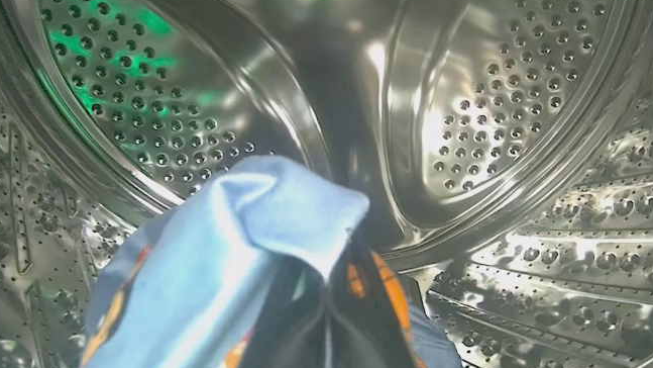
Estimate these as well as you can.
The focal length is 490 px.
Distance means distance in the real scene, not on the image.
- I'd like to know the distance between the spot at column 534, row 255 and the spot at column 69, row 63.
- 41.0 centimeters.
- Can you tell how far the spot at column 543, row 157 is from the camera?
- 43.7 centimeters.
- Work out how far the spot at column 69, row 63 is from the camera's viewpoint.
- 40.5 centimeters.
- the depth at the spot at column 215, row 24?
- 37.8 centimeters.
- How far from the camera would you say the spot at column 588, row 275 is?
- 34.5 centimeters.
